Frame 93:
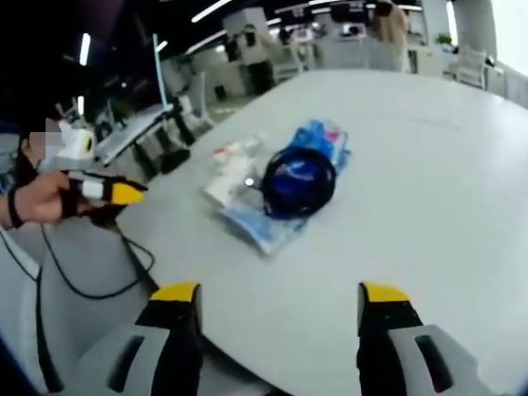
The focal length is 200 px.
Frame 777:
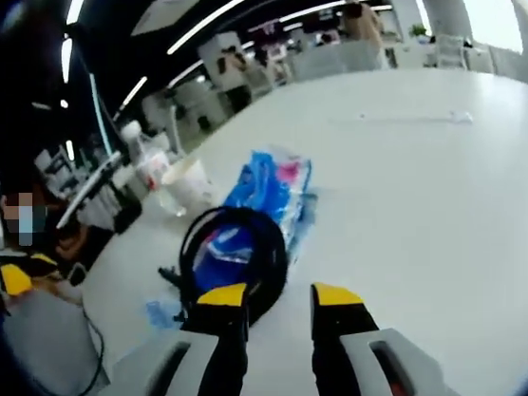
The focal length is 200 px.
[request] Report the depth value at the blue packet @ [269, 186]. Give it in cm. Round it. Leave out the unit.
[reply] 21
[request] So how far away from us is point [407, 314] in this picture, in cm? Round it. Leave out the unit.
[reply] 10
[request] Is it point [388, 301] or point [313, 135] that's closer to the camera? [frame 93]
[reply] point [388, 301]
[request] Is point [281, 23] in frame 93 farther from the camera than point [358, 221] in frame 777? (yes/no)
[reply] Yes
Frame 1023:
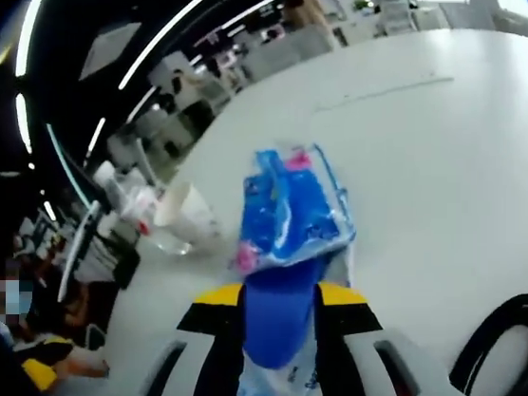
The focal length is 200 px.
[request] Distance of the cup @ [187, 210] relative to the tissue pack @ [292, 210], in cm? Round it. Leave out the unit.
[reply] 11
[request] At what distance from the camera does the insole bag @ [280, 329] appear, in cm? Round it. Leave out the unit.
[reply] 13
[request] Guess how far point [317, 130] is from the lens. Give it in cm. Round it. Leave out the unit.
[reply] 30
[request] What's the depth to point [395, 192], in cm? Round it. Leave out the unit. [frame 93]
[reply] 25
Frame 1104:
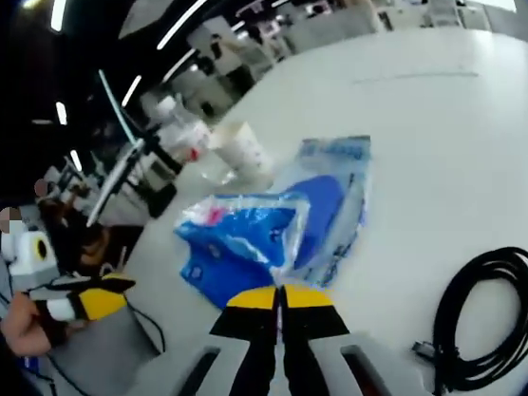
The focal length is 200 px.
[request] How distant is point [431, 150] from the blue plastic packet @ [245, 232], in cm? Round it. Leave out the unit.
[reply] 21
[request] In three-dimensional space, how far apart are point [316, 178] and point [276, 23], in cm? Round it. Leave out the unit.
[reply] 360
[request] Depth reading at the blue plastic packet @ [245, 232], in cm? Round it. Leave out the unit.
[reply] 14
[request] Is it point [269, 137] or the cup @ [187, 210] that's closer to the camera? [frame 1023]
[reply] cup @ [187, 210]
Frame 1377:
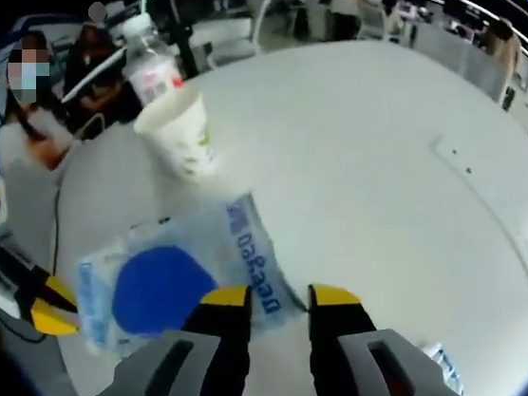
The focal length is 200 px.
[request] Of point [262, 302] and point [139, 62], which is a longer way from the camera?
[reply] point [139, 62]
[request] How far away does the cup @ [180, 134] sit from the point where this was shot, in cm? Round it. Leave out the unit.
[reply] 15
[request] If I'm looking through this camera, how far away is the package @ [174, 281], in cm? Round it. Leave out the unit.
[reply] 13
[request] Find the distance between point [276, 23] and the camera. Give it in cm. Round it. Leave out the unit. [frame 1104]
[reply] 240
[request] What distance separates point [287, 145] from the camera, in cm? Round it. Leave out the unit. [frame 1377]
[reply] 21
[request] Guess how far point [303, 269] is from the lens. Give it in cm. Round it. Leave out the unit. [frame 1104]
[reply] 17
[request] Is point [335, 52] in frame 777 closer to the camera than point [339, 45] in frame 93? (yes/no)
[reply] Yes
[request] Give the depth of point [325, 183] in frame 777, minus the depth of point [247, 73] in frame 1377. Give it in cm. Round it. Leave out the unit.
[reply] -11
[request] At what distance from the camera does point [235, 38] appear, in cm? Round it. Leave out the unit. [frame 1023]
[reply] 250
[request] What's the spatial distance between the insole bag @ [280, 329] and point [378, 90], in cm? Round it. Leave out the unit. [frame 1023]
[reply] 39
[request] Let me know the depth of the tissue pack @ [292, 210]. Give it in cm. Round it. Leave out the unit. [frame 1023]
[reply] 17
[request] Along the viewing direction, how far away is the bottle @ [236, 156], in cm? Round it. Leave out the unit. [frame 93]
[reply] 32
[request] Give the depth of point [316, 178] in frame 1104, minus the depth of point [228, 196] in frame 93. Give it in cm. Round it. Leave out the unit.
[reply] -7
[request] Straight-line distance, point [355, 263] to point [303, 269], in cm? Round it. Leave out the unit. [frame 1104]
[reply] 5
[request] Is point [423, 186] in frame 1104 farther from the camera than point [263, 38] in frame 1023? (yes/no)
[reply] No
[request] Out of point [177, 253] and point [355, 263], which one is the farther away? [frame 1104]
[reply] point [177, 253]
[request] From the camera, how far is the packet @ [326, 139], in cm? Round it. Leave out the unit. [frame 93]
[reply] 32
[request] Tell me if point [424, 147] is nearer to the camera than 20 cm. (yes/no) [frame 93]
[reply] No
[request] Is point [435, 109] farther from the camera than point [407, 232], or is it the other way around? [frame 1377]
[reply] point [435, 109]
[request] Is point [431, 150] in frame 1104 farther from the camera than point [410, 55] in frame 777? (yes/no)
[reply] No
